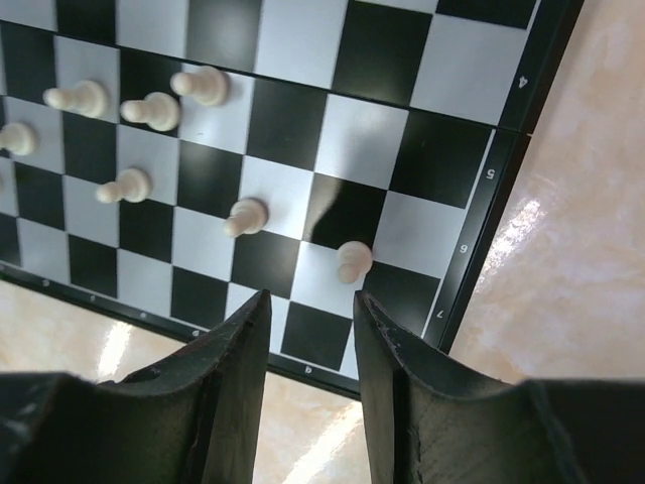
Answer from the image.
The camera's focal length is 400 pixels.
Which half of the photo would you search to find the white pawn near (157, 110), left or right?

Left.

To centre the white pawn in a zoomed-in view, which direction should the image itself be dragged, left or right?

Right.

